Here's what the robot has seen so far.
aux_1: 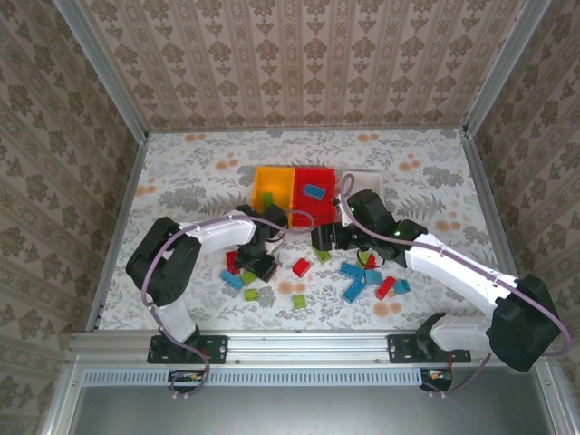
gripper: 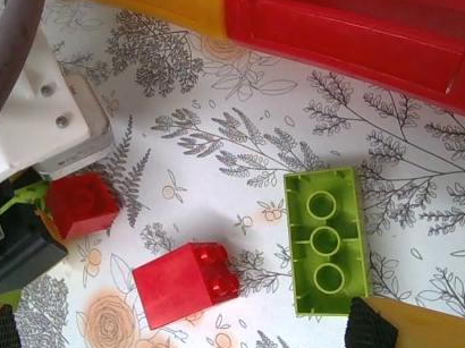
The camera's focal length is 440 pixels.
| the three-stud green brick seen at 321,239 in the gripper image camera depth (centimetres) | 20.0 |
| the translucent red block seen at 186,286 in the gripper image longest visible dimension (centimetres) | 4.9 |
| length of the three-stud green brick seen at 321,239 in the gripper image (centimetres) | 6.3 |
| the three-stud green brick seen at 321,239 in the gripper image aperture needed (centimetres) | 3.2 |
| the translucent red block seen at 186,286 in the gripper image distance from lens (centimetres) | 21.4 |
